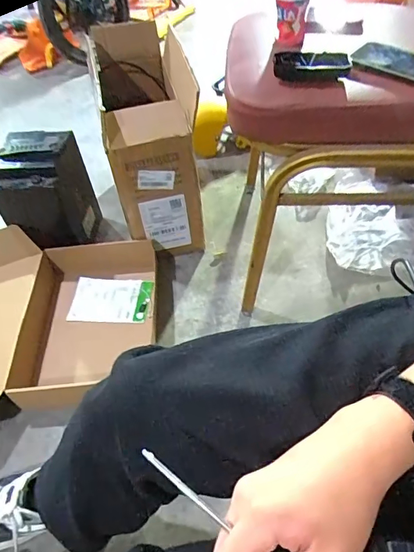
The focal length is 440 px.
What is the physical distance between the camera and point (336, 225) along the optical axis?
112.2cm

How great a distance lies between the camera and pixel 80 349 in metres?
0.942

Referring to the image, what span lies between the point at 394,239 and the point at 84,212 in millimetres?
753

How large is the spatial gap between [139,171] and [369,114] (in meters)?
0.443

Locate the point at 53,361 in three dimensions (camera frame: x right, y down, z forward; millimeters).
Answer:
(-325, 181, 921)

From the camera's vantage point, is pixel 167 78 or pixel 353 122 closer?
pixel 353 122

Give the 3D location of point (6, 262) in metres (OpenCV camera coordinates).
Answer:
(-0.482, -0.033, 1.049)

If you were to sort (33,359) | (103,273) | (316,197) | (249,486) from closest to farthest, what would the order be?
(249,486)
(316,197)
(33,359)
(103,273)

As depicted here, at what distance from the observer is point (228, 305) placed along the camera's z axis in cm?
100.5

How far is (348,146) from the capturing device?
2.212 feet

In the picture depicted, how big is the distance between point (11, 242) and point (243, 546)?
0.949m

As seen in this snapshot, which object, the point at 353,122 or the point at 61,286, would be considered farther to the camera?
the point at 61,286

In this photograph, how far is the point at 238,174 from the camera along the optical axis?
4.371 feet

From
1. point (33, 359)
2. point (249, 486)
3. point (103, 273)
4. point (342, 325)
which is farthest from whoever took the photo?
point (103, 273)

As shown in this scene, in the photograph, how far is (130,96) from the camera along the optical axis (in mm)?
1113

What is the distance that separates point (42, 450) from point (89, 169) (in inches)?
31.78

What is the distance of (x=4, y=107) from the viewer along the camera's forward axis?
1566mm

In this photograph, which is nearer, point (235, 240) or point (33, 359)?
point (33, 359)

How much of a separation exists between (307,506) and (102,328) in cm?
78.8

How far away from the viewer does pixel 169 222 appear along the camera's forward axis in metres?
1.022

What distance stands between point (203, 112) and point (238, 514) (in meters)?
1.150

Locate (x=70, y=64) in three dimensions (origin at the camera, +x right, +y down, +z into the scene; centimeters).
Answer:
(-48.3, -74.7, 153.7)

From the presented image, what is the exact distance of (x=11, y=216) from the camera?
0.992m
